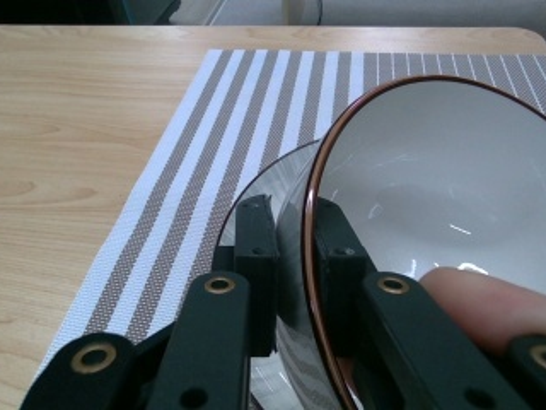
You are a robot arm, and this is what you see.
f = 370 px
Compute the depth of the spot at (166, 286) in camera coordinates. 8.0 in
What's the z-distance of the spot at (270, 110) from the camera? 11.8 in
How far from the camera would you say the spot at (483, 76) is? 12.2 in
